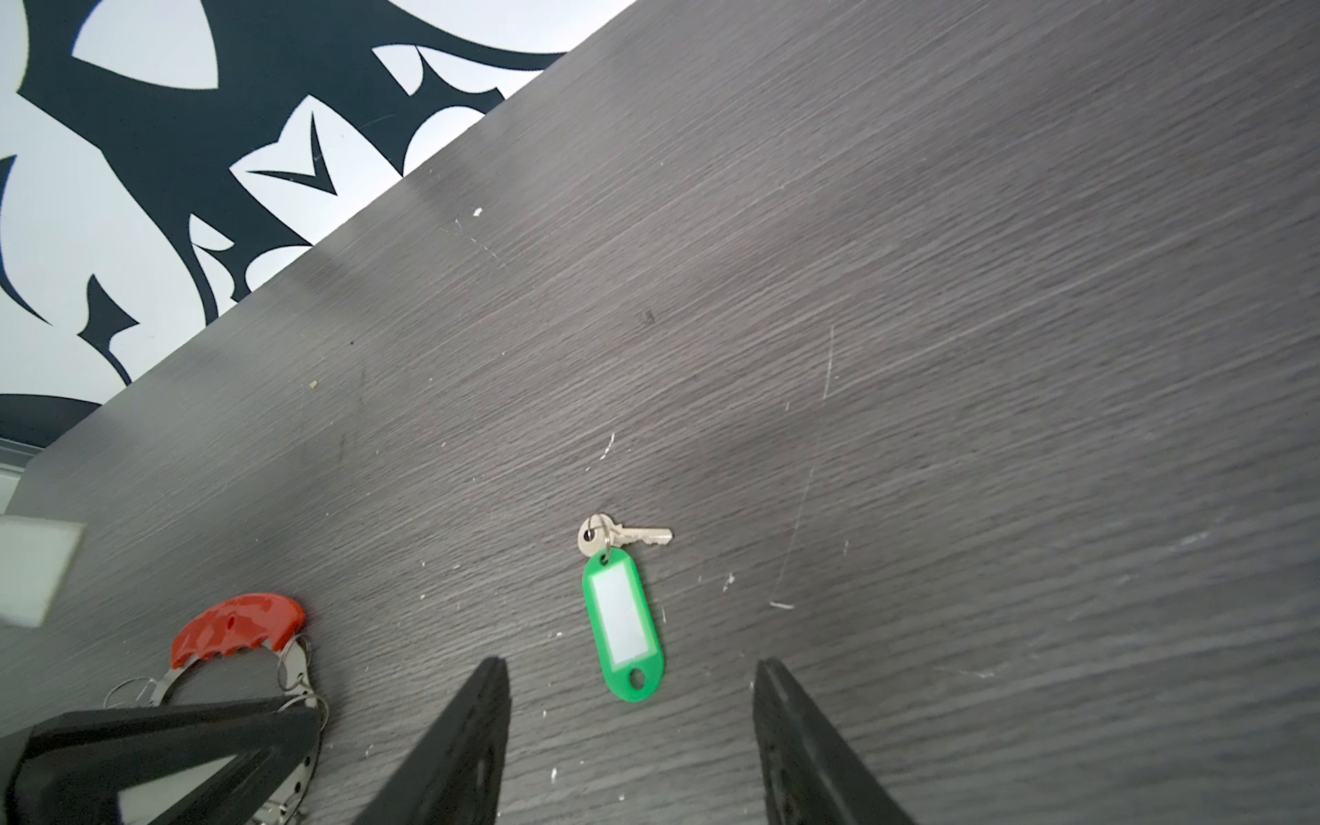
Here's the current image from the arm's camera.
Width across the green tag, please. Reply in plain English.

That'd be about 2cm.

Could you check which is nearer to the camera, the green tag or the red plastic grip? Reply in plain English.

The green tag is nearer the lens.

